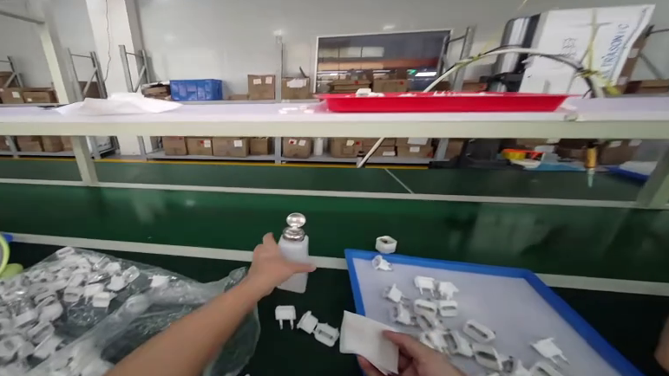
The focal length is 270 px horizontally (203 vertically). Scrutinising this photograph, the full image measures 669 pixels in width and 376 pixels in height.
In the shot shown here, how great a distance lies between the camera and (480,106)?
0.583 m

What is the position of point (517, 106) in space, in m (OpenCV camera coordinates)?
(0.314, -0.200, 0.584)

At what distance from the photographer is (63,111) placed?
1.475ft

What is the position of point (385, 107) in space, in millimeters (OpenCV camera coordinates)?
(98, -213, 571)

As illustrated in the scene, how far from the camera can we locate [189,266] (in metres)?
0.827

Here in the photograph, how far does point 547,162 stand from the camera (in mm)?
1872

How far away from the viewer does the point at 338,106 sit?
55.2cm

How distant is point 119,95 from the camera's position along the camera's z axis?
0.495 metres

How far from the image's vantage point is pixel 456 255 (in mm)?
2279

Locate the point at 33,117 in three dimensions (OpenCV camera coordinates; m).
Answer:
(-0.687, -0.203, 0.436)

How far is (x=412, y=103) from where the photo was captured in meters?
0.574

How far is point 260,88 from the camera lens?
2.872 meters
